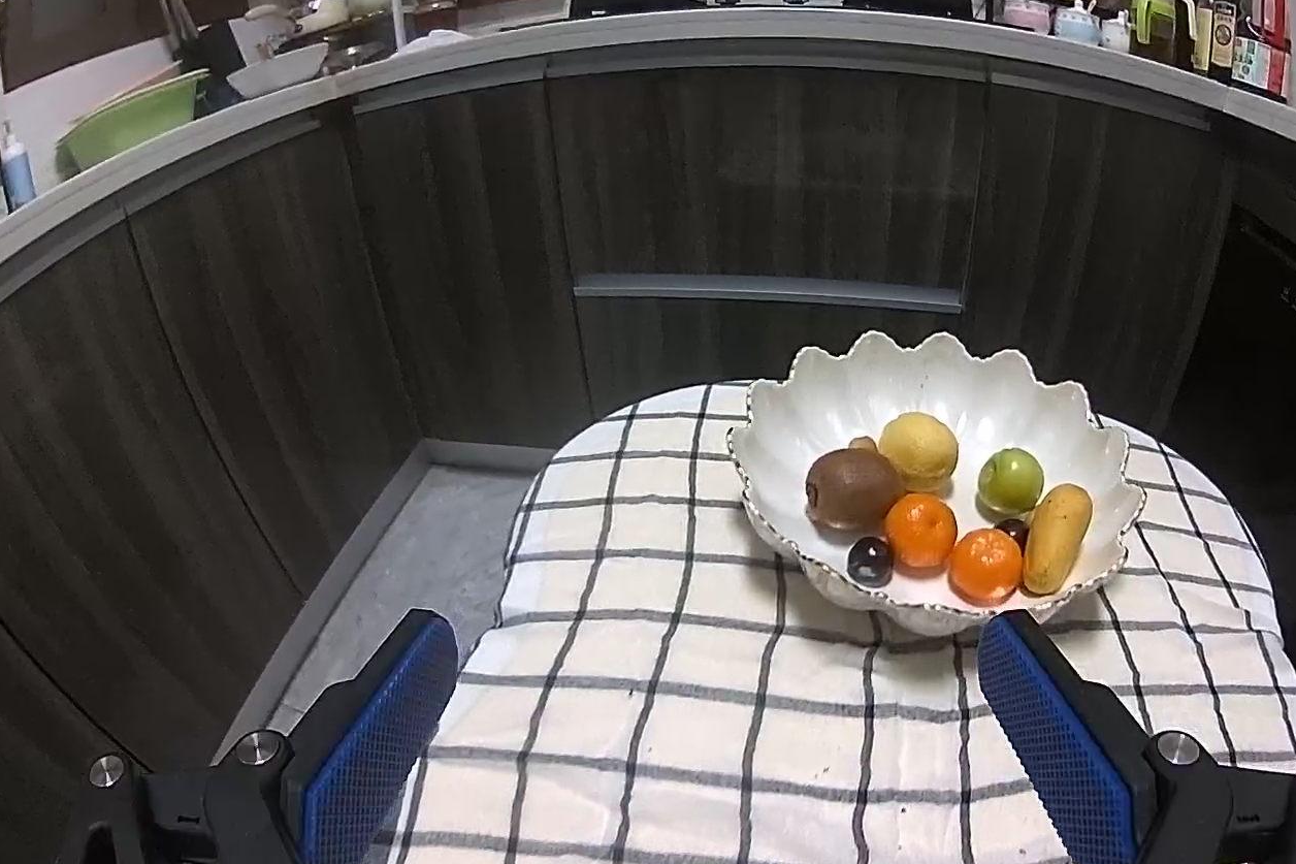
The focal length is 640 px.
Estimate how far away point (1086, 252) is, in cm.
78.6
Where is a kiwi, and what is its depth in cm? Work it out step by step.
Position in the image: (853, 484)
Edges: (806, 489), (903, 489)
Span in pixels = 903 − 806 = 97 px
Real span ≈ 6.4 cm
Depth = focal length × real span / span in pixels = 640 × 6.4 / 97 = 42.2 cm
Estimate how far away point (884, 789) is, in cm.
28.2
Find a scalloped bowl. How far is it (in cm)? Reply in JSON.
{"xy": [830, 401], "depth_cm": 50.0}
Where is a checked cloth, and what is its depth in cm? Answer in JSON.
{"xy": [710, 816], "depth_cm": 27.5}
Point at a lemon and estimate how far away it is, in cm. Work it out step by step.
Position in the image: (916, 443)
Edges: (897, 417), (946, 481)
Span in pixels = √((946 − 897)² + (481 − 417)²) = 81 px
Real span ≈ 5.7 cm
Depth = focal length × real span / span in pixels = 640 × 5.7 / 81 = 45.0 cm
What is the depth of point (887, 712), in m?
0.320
